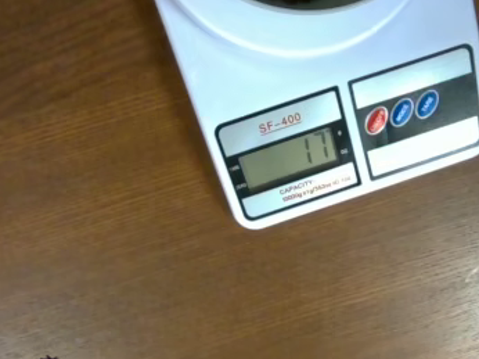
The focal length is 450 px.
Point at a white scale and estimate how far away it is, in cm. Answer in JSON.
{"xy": [335, 82], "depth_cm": 23.2}
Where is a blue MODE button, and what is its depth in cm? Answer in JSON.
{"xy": [428, 101], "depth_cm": 24.2}
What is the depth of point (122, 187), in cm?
25.8
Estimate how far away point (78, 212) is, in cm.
26.0
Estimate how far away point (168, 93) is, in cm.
24.8
